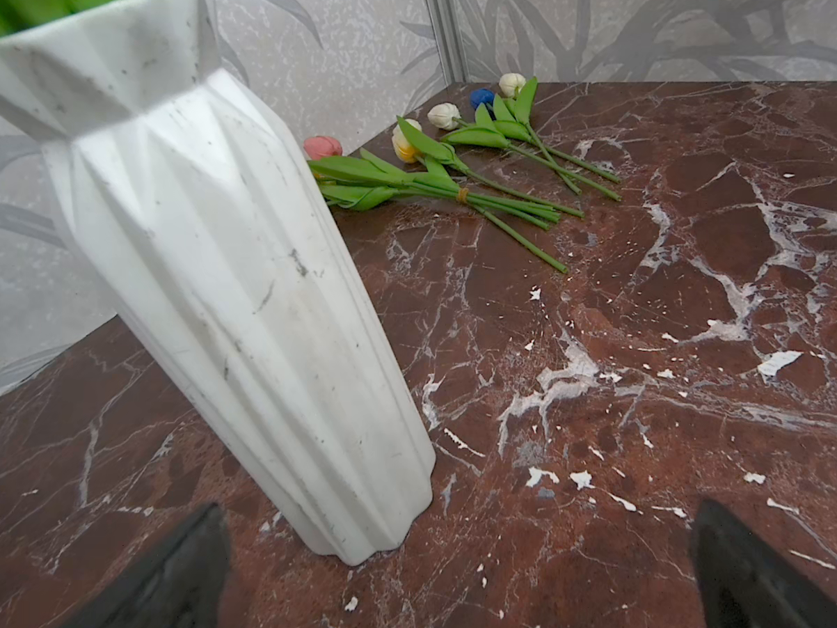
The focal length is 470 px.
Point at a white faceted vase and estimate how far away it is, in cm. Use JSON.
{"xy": [195, 217], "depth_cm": 14.2}
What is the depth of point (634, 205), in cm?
42.3
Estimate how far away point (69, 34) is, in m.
0.113
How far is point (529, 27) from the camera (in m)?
0.747
